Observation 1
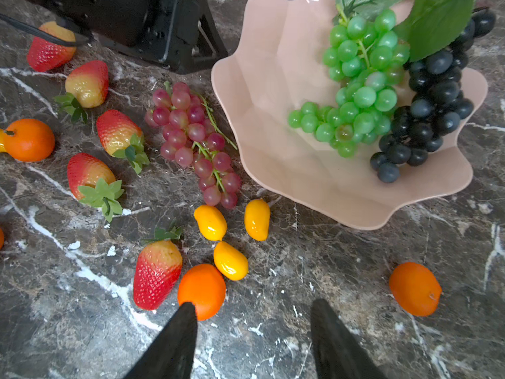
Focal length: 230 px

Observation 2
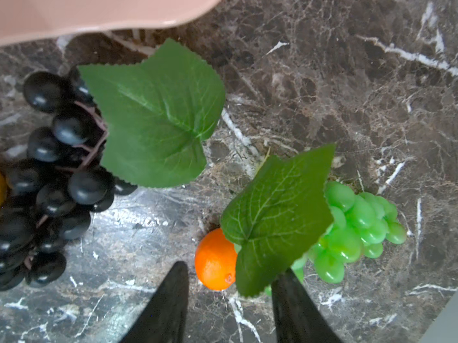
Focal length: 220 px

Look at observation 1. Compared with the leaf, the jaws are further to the left in the image.
